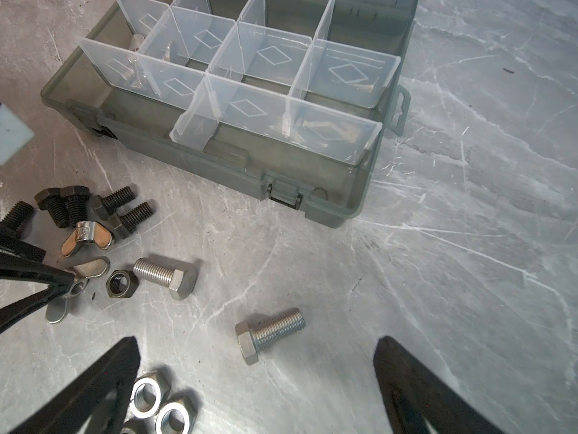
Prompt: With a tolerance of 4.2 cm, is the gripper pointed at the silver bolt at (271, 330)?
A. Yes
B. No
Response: B

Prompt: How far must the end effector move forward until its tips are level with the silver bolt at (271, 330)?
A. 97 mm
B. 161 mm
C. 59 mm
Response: C

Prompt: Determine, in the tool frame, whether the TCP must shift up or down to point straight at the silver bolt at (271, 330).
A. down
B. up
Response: A

